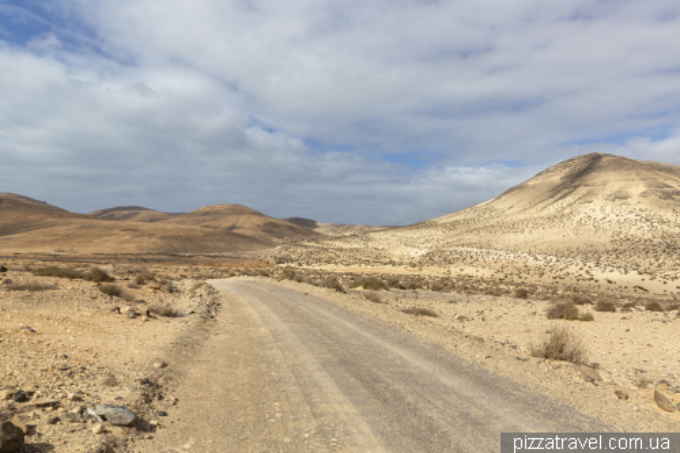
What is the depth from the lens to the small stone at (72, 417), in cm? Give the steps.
Edges: (58, 416), (84, 420)
Physical span across the view ~ 36.7 cm
Span in the image = sqrt((84 - 58)**2 + (420 - 416)**2) = 26 px
Focal length ~ 380 px
Distance from the camera = focal length * physical span / span in the image = 380 * 36.7 / 26 = 536.4 cm
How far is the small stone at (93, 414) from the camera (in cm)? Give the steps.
Edges: (82, 413), (103, 420)
Physical span across the view ~ 32.3 cm
Span in the image = sqrt((103 - 82)**2 + (420 - 413)**2) = 22 px
Distance from the camera = focal length * physical span / span in the image = 380 * 32.3 / 22 = 557.9 cm
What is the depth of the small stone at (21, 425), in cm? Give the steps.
Edges: (12, 416), (29, 433)
Physical span across the view ~ 28.4 cm
Span in the image = sqrt((29 - 12)**2 + (433 - 416)**2) = 24 px
Distance from the camera = focal length * physical span / span in the image = 380 * 28.4 / 24 = 449.7 cm
